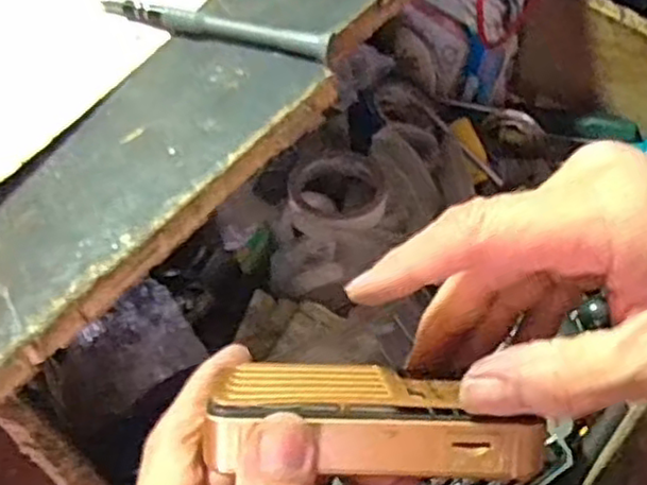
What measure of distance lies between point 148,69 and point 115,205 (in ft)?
0.23

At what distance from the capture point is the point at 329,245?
428 mm

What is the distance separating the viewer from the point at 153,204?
0.27 metres

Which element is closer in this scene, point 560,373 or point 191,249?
point 560,373

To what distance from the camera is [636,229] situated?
0.21 metres

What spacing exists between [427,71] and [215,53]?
0.23 metres

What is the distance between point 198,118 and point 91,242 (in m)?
0.07

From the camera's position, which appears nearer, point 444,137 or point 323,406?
point 323,406

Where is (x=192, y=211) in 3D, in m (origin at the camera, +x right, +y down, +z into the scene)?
(-0.049, -0.012, 0.275)

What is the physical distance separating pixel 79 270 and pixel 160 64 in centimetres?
10.3

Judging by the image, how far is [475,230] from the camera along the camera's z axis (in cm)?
22.4

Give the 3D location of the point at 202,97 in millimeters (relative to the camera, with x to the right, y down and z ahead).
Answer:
(-50, -60, 298)

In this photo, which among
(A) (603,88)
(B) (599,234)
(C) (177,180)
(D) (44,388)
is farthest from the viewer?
(A) (603,88)

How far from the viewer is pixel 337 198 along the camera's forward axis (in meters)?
0.47

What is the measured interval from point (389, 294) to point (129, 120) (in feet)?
0.43

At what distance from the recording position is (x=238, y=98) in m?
0.30

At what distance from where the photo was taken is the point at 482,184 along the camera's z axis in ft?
1.53

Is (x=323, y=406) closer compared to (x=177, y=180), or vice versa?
(x=323, y=406)

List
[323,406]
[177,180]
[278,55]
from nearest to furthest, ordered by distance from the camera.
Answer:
[323,406] → [177,180] → [278,55]

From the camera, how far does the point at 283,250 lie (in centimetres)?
43.6

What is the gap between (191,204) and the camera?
273 millimetres

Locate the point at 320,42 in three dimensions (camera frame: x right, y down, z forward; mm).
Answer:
(-1, -82, 299)
